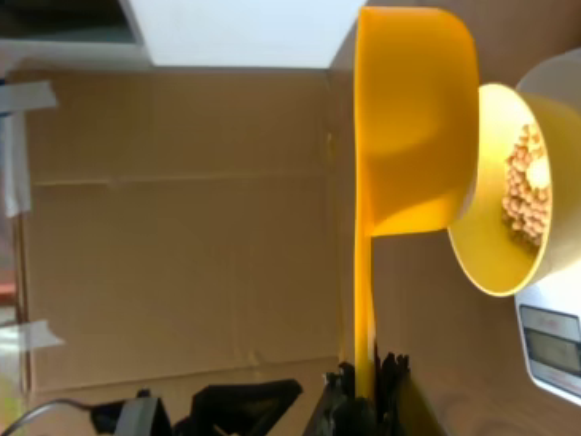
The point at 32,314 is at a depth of 101.0 cm.
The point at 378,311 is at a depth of 81.2 cm.
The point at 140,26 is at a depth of 88.6 cm.
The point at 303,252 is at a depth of 107.4 cm.
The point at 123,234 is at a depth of 103.3 cm.
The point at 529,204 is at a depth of 30.3 cm.
